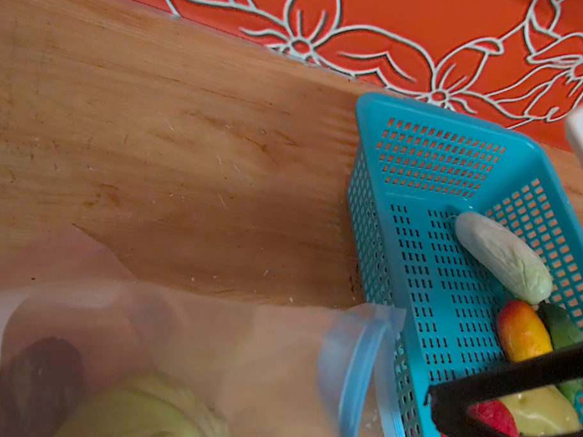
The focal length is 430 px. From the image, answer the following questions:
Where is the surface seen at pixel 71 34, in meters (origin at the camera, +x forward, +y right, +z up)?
(0.471, -0.218, 0.174)

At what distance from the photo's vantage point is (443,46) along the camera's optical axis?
598mm

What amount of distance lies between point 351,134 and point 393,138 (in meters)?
0.095

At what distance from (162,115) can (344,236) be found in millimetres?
220

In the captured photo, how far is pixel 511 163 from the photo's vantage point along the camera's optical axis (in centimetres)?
50.2

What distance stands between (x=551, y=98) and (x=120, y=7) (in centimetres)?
64.2

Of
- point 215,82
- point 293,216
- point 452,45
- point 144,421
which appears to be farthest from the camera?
point 452,45

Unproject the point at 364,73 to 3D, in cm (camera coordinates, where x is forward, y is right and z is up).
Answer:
(63.3, 11.1, 20.1)

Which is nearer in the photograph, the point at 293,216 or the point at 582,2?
the point at 293,216

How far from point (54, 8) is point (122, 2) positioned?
0.235ft

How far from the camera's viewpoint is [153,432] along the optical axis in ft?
0.770

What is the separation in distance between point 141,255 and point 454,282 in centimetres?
33.0

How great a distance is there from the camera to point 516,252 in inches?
17.32

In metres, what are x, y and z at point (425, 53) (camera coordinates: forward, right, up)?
(0.606, 0.197, 0.223)

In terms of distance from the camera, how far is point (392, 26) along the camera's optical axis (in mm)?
574

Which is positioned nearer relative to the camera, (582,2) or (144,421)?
(144,421)

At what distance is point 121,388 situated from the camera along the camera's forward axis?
254 millimetres

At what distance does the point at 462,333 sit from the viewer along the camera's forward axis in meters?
0.442

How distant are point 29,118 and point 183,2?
243 millimetres

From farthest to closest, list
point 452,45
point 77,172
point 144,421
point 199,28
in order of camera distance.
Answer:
point 452,45 → point 199,28 → point 77,172 → point 144,421

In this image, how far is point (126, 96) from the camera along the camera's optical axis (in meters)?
0.455

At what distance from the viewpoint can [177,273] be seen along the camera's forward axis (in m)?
0.380

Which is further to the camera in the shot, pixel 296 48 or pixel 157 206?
pixel 296 48
